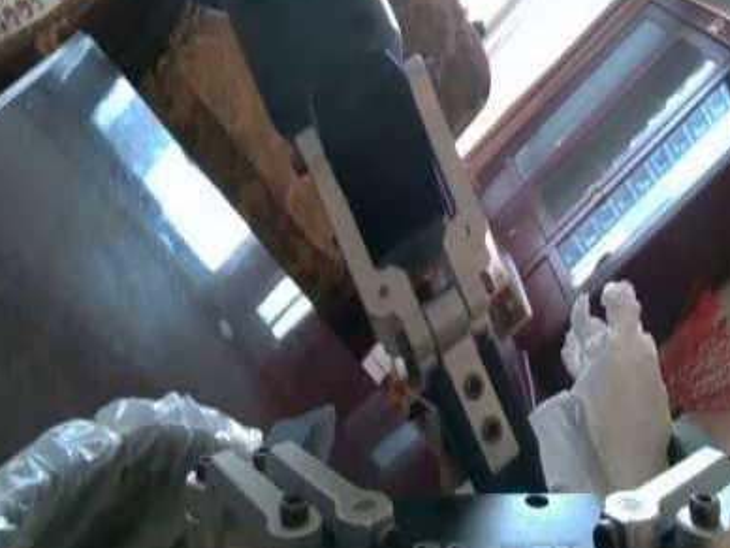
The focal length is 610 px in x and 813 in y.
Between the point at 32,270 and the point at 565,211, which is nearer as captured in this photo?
the point at 32,270

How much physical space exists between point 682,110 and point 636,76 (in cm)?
58.5

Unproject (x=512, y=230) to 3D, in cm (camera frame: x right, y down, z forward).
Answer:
(86.4, -18.9, 346.1)

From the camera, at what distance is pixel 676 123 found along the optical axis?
274.9 centimetres

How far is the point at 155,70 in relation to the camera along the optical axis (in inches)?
53.96

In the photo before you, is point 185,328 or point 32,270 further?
point 185,328

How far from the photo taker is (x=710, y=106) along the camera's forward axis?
8.904 feet

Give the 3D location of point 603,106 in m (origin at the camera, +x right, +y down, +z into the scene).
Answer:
(1.399, -0.736, 3.400)

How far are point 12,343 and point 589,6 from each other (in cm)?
398.5

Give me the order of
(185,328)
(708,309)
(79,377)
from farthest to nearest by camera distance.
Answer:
(708,309)
(185,328)
(79,377)

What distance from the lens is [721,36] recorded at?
2878 mm

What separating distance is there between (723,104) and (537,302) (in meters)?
1.144

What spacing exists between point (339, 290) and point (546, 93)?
2837 mm

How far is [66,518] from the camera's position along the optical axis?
23.6cm

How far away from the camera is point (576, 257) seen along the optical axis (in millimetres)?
2955

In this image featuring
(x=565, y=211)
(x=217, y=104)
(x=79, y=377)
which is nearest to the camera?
(x=79, y=377)

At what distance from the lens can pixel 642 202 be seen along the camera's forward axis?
2824 millimetres

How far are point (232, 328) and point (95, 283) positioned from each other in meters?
0.215

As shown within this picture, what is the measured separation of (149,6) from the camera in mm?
1332

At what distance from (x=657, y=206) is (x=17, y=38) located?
2.513m

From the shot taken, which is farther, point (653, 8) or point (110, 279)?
point (653, 8)

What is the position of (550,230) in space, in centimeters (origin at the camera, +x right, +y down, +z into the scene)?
(99.6, -17.4, 316.6)

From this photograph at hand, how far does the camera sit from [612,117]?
10.893 ft
